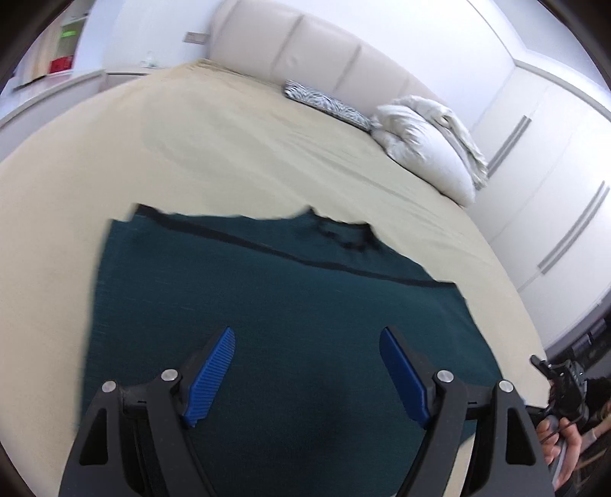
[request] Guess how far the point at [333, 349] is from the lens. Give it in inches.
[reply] 6.5 in
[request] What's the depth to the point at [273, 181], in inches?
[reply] 12.1 in
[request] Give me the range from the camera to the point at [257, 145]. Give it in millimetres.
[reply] 367 mm
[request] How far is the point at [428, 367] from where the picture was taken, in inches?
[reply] 2.9 in
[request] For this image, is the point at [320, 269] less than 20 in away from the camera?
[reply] yes
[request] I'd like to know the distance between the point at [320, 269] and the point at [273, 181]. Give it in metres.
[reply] 0.162 m
